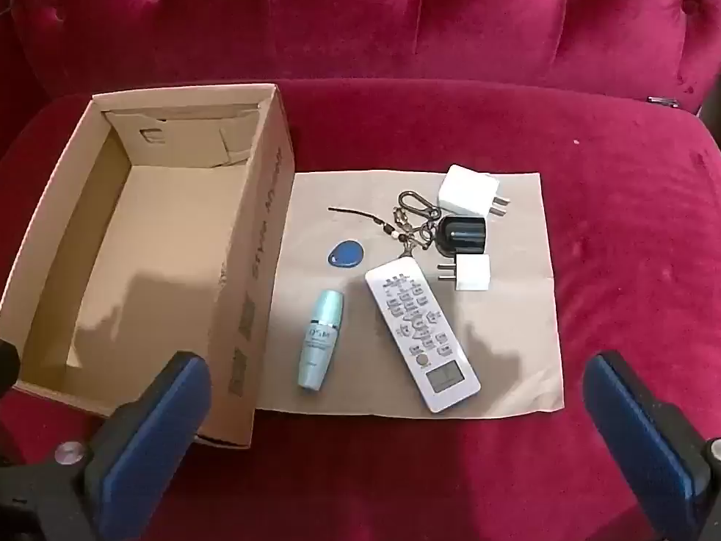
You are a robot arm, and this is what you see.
Picture a shutter sliding up over the image from the bottom. Which gets covered first: the black adapter or the light-blue bottle seen at (x=321, y=339)?
A: the light-blue bottle
B: the black adapter
Answer:
A
If the light-blue bottle seen at (x=321, y=339) is dragged toward the black adapter, which side of the light-blue bottle seen at (x=321, y=339) leads, left or right?
A: right
B: left
Answer:
A
Seen from the camera, does reaching the light-blue bottle seen at (x=321, y=339) from its right put the hand between the black adapter and the light-blue bottle seen at (x=321, y=339)?
A: no
B: yes
Answer:
B
